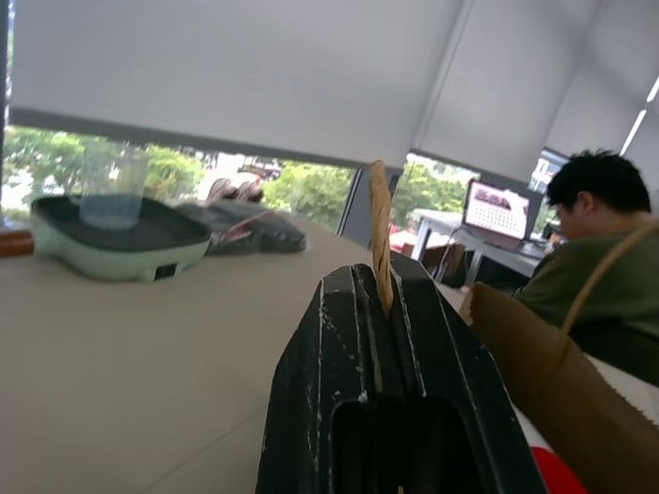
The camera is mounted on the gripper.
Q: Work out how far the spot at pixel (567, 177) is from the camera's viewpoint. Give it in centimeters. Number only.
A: 101.3
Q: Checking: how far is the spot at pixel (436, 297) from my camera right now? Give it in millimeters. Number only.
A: 70
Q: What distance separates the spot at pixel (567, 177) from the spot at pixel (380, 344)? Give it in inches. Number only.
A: 44.6
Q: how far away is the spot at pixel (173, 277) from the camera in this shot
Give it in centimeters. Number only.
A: 47.6
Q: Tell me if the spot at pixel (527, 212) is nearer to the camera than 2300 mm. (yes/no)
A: yes
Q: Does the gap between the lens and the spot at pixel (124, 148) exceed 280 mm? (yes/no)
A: yes
